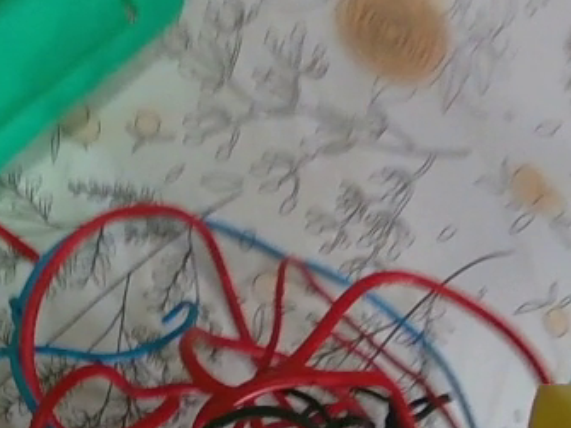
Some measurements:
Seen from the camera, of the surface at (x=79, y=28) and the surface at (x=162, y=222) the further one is the surface at (x=162, y=222).
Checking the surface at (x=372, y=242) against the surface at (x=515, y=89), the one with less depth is the surface at (x=372, y=242).
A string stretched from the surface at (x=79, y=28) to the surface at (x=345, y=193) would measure 0.089 m.
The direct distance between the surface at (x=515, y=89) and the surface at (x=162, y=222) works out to 0.130 m.
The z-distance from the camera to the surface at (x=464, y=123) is 0.216 m.
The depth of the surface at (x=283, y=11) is 0.205 m.
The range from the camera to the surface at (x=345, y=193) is 0.194 m.
